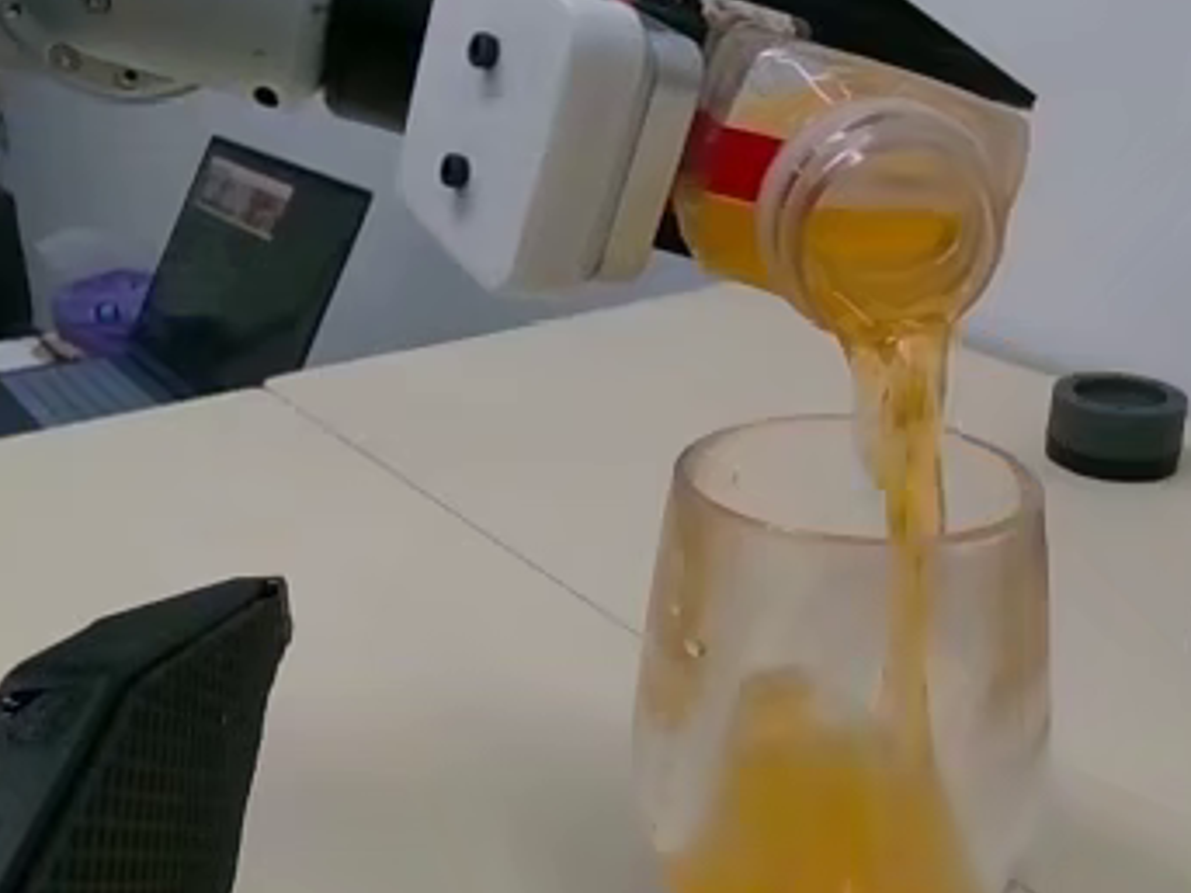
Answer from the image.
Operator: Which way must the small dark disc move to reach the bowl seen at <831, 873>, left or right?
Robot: Left
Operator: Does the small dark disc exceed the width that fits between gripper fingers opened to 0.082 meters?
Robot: No
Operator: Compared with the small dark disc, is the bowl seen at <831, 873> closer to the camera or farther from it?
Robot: Closer
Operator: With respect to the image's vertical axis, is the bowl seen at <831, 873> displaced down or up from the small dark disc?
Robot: Down
